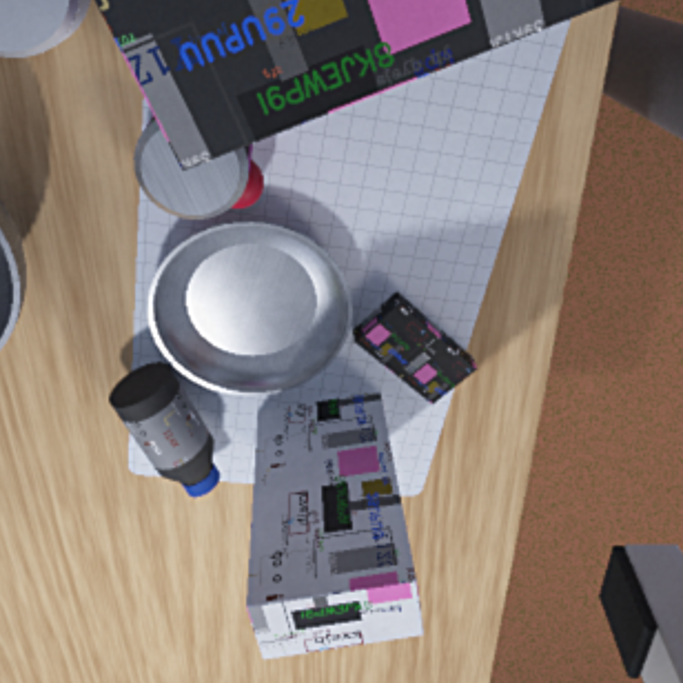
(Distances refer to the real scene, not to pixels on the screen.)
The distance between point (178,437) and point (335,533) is 14 centimetres.
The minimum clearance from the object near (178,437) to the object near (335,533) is 4 centimetres.
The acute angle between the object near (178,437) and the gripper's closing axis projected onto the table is 70°.
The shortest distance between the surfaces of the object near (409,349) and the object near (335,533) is 3 centimetres.
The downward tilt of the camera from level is 56°.
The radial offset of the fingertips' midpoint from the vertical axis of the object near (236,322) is 16 centimetres.
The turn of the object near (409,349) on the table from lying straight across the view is 45°.
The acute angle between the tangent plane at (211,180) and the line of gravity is 90°.
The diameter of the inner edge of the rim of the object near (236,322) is 14 centimetres.
